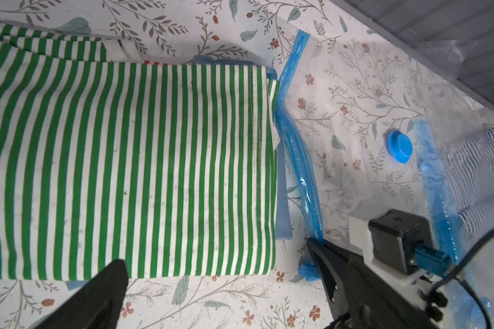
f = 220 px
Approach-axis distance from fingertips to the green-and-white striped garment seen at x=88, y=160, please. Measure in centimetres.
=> 8.3 centimetres ahead.
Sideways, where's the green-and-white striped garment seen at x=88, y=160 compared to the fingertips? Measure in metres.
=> Something like 0.110 metres to the left.
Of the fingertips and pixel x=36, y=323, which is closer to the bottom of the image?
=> Pixel x=36, y=323 is nearer the bottom of the image than the fingertips.
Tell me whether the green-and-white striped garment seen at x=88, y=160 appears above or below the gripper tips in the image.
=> In the image, the green-and-white striped garment seen at x=88, y=160 is above the gripper tips.
